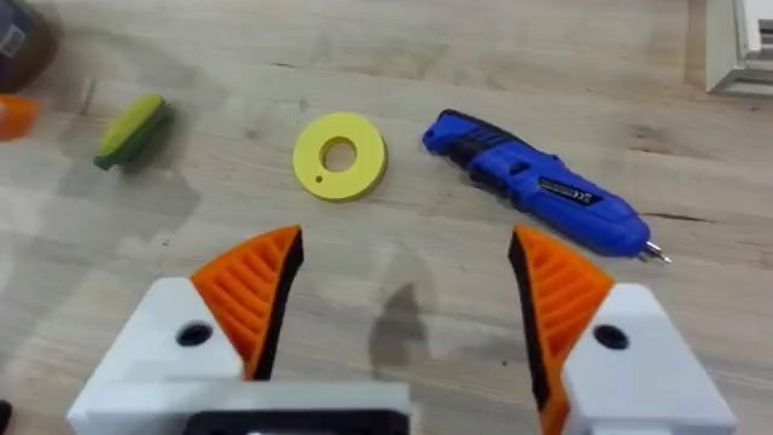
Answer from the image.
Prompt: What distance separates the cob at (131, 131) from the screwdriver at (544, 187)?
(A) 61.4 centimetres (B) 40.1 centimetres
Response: B

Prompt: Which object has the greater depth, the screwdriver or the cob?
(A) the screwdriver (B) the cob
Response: B

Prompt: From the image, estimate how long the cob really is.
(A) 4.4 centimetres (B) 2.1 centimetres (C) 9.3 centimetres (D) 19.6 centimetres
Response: C

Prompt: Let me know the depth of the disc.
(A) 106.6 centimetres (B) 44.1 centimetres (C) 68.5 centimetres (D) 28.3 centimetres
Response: B

